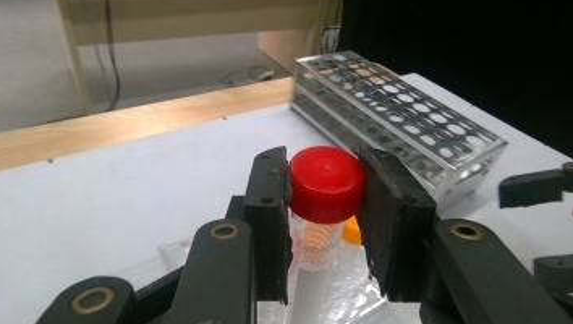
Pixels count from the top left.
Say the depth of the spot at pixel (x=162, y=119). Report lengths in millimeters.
476 millimeters

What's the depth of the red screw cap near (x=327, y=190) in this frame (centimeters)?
9.7 centimeters

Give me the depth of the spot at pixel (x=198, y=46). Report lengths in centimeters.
239.0 centimeters

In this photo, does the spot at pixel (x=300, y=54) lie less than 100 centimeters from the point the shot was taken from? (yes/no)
no

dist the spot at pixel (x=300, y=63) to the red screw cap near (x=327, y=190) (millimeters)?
381 millimeters

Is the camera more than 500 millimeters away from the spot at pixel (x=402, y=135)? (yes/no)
no

